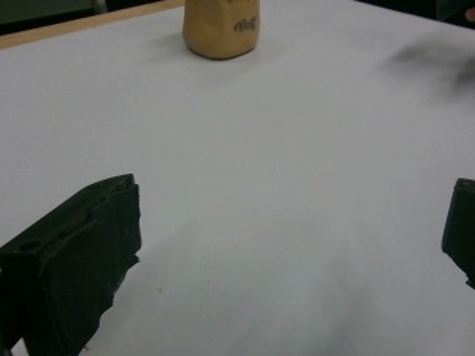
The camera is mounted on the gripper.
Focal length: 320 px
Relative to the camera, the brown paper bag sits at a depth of 322 mm.
